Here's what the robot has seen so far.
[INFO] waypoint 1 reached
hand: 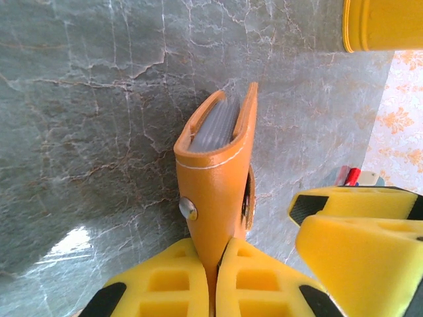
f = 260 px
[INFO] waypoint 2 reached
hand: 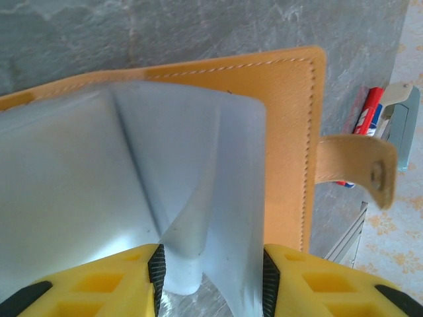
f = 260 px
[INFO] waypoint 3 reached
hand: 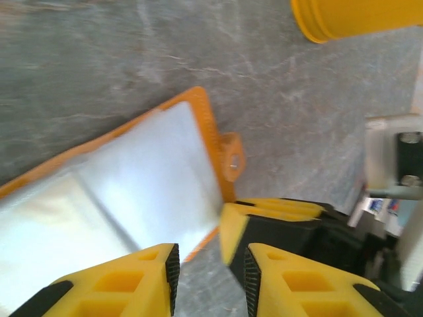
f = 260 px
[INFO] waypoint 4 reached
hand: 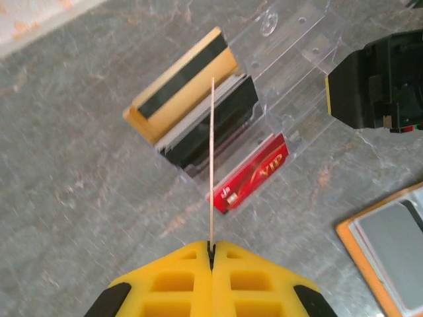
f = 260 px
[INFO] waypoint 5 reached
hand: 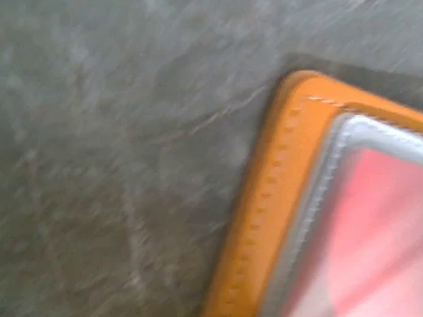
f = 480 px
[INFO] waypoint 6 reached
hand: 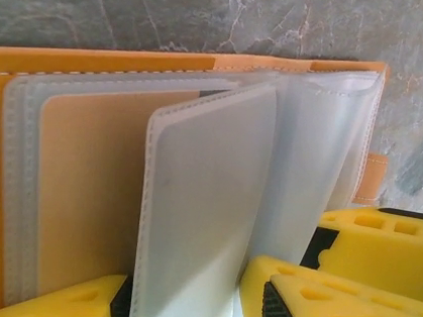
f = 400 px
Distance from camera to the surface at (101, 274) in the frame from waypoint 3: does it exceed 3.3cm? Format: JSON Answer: {"estimate": true}
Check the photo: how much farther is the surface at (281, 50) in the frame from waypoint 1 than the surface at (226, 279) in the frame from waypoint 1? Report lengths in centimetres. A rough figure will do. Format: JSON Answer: {"estimate_cm": 11}
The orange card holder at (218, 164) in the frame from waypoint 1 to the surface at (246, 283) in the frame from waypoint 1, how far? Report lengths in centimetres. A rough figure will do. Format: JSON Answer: {"estimate_cm": 3}
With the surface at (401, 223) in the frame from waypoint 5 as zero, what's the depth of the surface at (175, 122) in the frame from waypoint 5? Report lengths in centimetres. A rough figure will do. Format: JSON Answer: {"estimate_cm": -2}
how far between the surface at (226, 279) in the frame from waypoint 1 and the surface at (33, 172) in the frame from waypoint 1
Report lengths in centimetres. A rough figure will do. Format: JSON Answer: {"estimate_cm": 6}
